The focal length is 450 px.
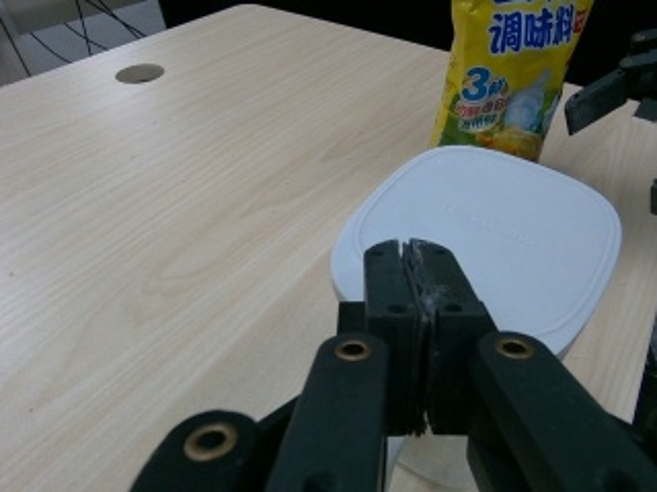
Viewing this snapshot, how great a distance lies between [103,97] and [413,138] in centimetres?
30.1

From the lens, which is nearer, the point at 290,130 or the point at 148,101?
the point at 290,130

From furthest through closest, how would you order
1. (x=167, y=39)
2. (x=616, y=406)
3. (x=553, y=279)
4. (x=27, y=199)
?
(x=167, y=39), (x=27, y=199), (x=616, y=406), (x=553, y=279)

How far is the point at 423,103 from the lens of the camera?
43.4cm

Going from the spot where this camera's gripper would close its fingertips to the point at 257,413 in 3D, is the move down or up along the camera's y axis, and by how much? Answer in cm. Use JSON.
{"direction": "down", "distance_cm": 7.2}

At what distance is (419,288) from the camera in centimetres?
9.0

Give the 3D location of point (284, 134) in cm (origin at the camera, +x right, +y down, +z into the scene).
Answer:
(-3.7, -9.8, 39.4)

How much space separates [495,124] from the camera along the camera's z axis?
277 millimetres

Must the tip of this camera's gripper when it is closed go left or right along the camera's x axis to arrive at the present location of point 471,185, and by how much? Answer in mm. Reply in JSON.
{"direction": "right", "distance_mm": 30}

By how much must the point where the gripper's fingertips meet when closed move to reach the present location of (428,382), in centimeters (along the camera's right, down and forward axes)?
(-0.2, 1.8, -3.1)

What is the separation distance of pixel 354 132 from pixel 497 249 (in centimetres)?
29.4

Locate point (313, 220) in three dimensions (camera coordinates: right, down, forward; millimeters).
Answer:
(-10, -18, 312)

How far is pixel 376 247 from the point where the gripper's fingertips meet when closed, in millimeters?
11

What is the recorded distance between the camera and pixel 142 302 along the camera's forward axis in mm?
265

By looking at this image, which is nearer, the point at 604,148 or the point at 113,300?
the point at 113,300

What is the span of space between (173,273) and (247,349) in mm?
76

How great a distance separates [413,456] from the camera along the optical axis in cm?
18.8

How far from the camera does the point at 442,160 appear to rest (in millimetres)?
162

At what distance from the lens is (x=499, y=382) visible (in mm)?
62

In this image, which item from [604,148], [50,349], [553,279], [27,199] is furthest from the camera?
[604,148]

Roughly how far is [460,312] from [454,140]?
0.767 ft

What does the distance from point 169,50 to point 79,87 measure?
114 millimetres

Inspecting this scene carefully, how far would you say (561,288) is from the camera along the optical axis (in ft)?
0.350

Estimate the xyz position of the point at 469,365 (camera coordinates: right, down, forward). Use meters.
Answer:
(0.024, 0.020, 0.073)

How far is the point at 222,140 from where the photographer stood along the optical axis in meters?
0.390

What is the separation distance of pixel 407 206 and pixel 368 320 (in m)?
0.073
